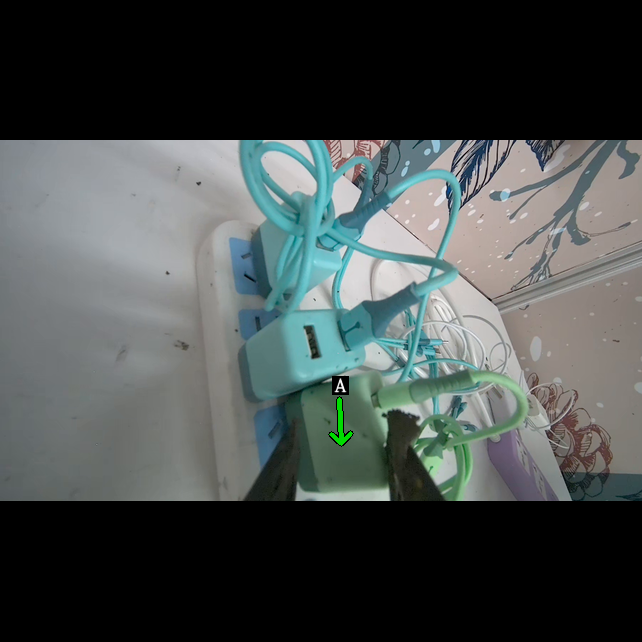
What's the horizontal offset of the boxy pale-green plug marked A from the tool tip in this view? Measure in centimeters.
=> Approximately 0.1cm right.
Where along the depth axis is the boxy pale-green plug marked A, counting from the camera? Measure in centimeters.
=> Maybe 9.8cm.
